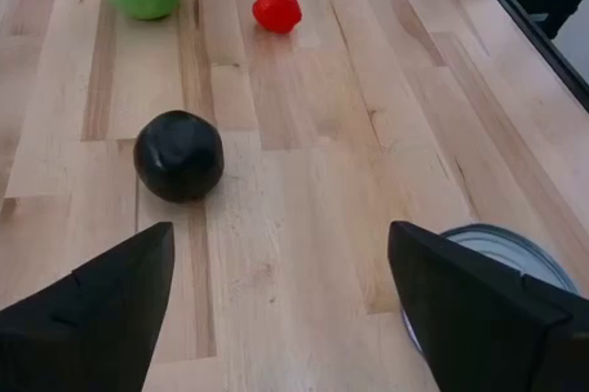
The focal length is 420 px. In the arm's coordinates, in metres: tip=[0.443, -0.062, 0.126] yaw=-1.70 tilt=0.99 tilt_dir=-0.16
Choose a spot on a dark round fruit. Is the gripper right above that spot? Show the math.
Dark round fruit: pixel (178, 154)
Where the gripper would land: (255, 358)
Gap right in the picture ~ -0.046 m
Gap up in the picture ~ 0.100 m
Picture right, in the arm's axes = (cos(yaw), sin(yaw)) = (cos(-1.70), sin(-1.70)) = (-0.129, -0.992)
Picture up, in the arm's axes = (-sin(yaw), cos(yaw)) = (0.992, -0.129)
Move = gap right * picture right + gap up * picture up = -0.046 * (-0.129, -0.992) + 0.100 * (0.992, -0.129) = (0.105, 0.033) m
Goal = tip + move = (0.443, -0.062) + (0.105, 0.033) = (0.548, -0.029) m
Distance to move = sqrt(0.105**2 + 0.033**2) = 0.110 m
Lined up (within 0.02 m)? 0.110 >= 0.02, so no
